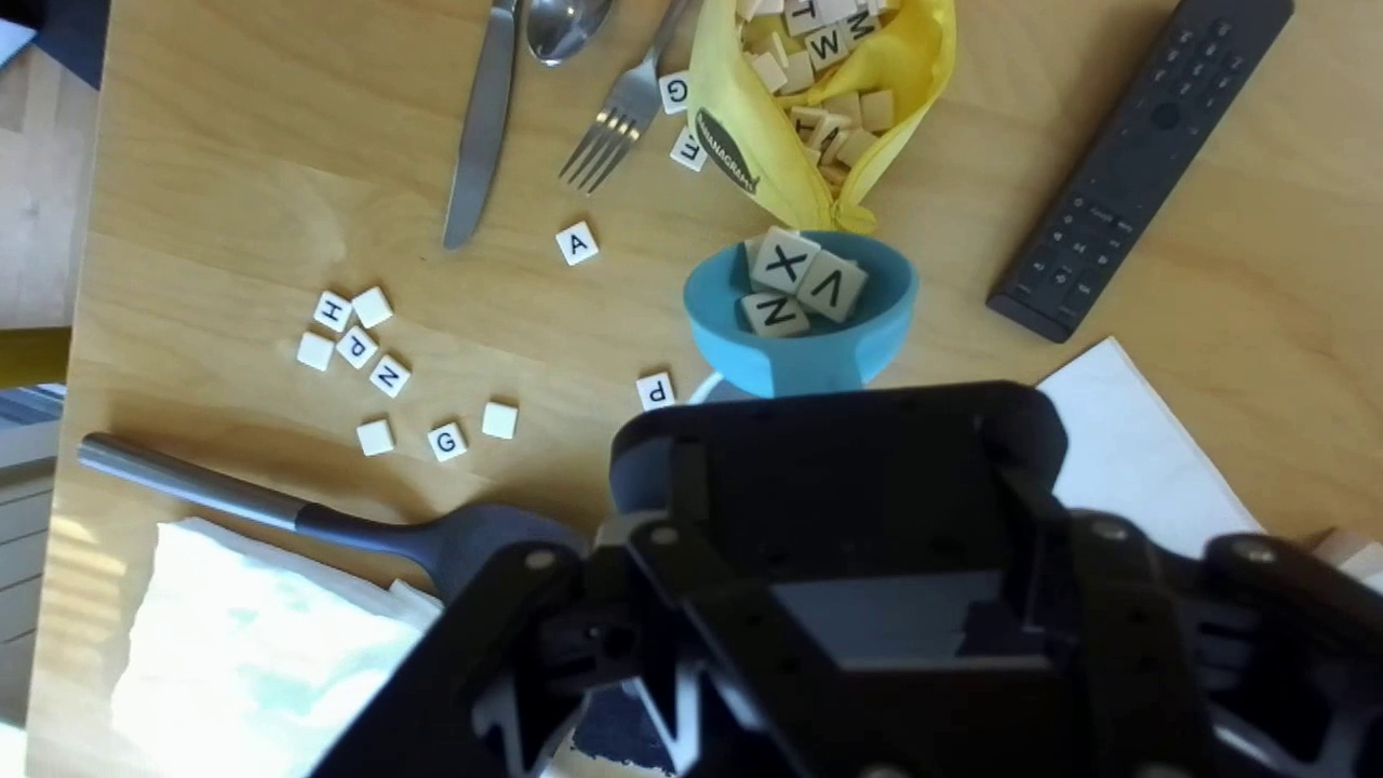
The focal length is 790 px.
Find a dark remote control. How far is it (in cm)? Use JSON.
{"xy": [1217, 39], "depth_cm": 36.3}
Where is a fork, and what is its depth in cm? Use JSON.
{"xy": [631, 106], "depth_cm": 43.1}
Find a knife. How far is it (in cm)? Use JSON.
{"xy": [487, 111], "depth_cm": 44.1}
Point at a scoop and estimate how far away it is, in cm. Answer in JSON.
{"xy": [448, 544], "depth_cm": 47.4}
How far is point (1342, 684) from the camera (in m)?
0.098
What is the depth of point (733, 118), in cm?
38.1
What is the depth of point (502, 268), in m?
0.456
